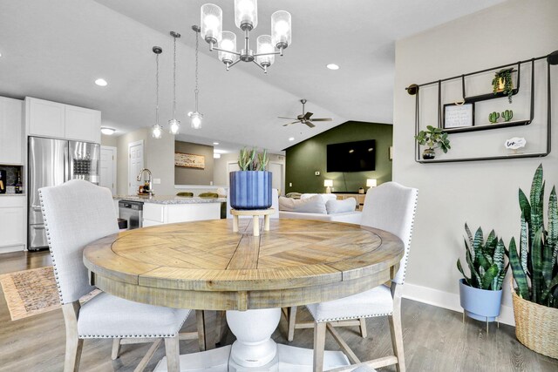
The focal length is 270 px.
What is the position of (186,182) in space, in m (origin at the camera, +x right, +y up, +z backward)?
(-3.01, 0.11, -8.88)

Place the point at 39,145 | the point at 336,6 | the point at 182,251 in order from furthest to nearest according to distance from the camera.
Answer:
the point at 39,145 → the point at 336,6 → the point at 182,251

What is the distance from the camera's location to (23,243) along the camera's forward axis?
14.1 ft

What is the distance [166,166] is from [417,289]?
592cm

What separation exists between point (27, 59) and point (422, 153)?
197 inches

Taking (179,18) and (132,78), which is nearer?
(179,18)

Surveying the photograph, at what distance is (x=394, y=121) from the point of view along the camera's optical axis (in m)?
2.77

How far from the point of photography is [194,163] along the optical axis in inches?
355

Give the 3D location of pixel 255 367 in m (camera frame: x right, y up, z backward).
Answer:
(-0.11, -0.86, -1.30)

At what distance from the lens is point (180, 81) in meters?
4.87

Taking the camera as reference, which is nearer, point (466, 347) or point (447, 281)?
point (466, 347)

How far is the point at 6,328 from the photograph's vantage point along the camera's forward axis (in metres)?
1.94

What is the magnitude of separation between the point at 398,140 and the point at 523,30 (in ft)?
3.84

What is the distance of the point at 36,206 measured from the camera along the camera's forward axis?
14.0 ft

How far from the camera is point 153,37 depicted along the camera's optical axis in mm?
3750

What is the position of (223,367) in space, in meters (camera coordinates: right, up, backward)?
(-0.29, -0.94, -1.41)

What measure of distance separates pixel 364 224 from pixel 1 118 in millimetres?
5434

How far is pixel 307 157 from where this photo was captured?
10188 millimetres

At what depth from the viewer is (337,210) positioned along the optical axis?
3893 millimetres

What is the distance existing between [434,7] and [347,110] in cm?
417

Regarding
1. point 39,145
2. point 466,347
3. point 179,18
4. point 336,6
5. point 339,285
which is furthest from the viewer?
point 39,145

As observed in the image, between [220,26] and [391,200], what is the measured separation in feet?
5.32

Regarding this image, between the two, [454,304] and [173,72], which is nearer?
[454,304]
